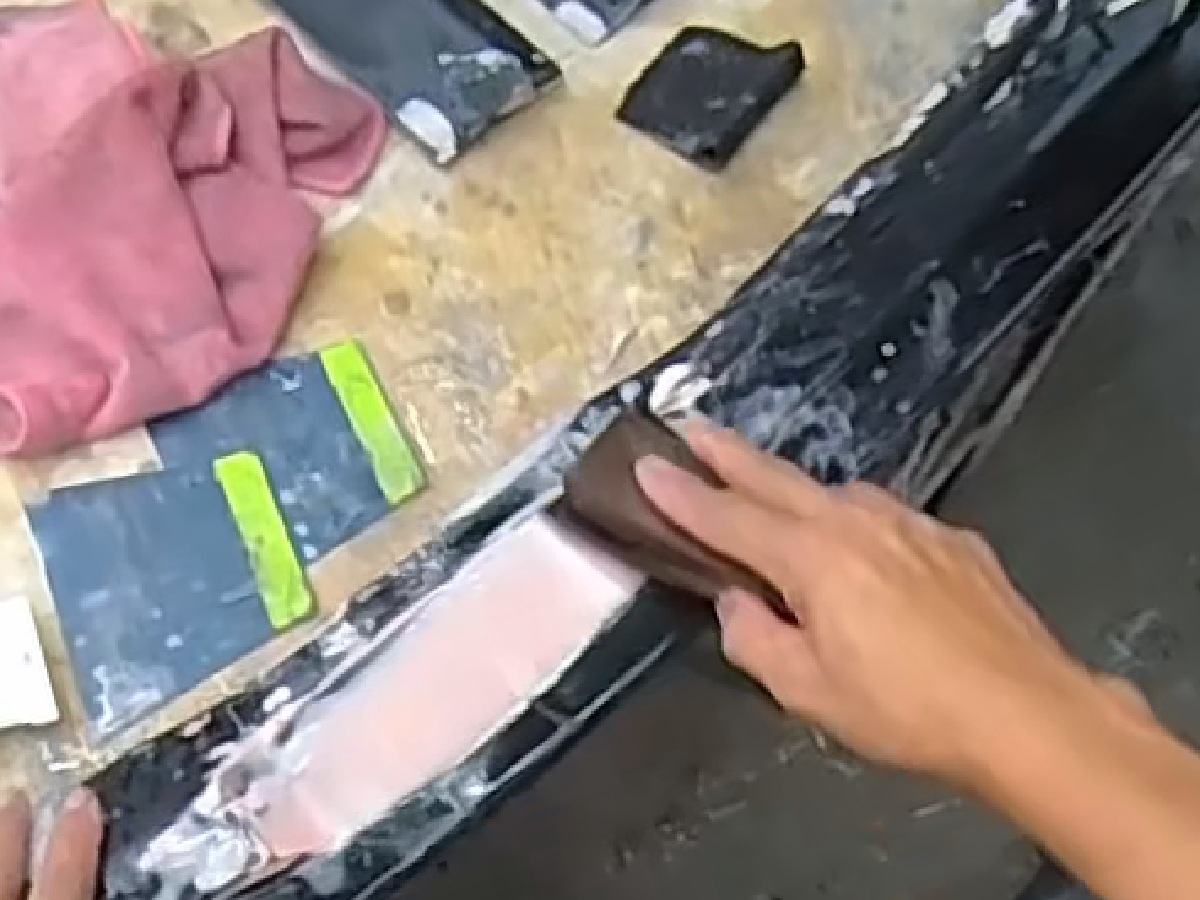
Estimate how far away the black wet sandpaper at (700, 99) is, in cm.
68.6
